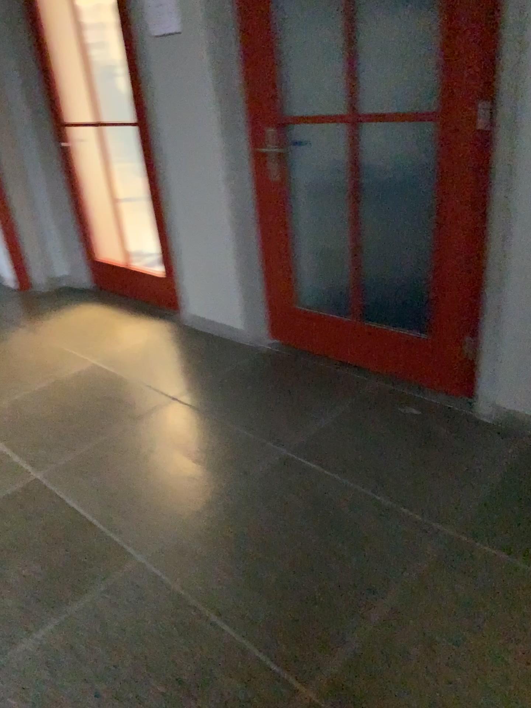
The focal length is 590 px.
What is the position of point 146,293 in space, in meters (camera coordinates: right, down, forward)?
(-0.76, -0.34, 3.79)

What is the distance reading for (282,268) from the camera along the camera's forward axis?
289cm

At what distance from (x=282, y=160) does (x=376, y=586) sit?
1.84 metres

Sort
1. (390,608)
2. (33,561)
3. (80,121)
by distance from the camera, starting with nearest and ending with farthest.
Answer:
1. (390,608)
2. (33,561)
3. (80,121)

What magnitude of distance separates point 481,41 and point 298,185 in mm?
1402

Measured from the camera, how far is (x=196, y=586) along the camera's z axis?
1.72m

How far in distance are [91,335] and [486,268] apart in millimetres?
2277

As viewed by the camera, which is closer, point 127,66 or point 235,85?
point 235,85

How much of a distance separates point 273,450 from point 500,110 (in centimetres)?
143

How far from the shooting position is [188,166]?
3002 millimetres

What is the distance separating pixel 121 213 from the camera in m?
3.81

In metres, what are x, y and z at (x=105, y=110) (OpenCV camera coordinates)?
(-0.94, -1.38, 3.46)

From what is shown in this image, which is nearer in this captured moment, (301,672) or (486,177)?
(301,672)

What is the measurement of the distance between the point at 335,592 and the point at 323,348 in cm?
141

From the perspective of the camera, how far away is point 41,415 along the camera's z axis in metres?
2.71

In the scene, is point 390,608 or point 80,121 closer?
point 390,608

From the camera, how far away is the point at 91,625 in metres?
1.64

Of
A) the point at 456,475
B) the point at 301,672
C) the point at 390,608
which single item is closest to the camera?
the point at 301,672

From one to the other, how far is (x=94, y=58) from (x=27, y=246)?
1439mm

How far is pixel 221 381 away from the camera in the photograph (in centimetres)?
283

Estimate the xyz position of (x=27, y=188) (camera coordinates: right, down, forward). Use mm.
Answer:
(-1622, -1085, 4043)

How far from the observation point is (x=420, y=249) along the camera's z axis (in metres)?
2.37

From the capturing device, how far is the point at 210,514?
199 cm
